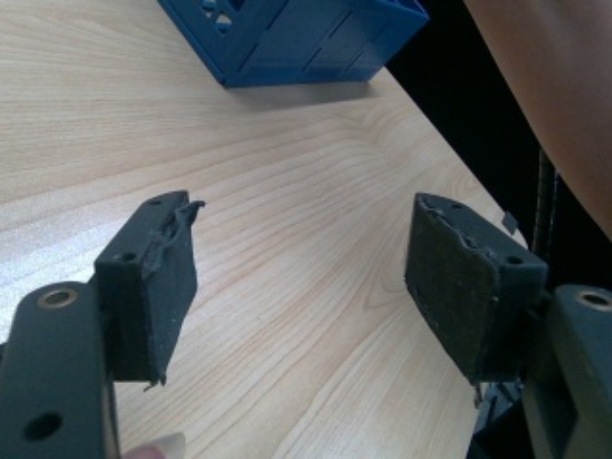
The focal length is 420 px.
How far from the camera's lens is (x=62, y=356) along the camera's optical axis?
0.058 m

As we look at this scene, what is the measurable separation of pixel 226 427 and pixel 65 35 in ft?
0.718

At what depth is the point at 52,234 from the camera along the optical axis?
157 millimetres

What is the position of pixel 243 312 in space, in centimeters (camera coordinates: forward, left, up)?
(19.7, 3.0, -4.0)

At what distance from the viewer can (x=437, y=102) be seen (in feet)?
2.173

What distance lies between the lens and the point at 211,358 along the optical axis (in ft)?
0.566

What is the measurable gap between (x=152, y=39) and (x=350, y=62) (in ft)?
0.658

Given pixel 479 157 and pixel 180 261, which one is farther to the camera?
pixel 479 157

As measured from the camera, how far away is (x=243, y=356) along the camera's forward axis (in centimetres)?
18.3

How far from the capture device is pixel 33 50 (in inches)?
7.83

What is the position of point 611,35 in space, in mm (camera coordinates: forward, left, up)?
(230, -160, 102)

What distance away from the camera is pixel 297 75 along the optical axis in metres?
0.351

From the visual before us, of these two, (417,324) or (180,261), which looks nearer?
(180,261)

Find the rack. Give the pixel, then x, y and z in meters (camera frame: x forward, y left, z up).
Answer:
(301, 39), at (0.300, 0.004, 0.138)

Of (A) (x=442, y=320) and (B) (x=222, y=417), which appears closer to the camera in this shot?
(A) (x=442, y=320)

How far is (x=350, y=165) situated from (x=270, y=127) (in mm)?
81

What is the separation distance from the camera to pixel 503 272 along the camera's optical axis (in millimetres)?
78

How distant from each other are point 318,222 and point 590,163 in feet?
0.530
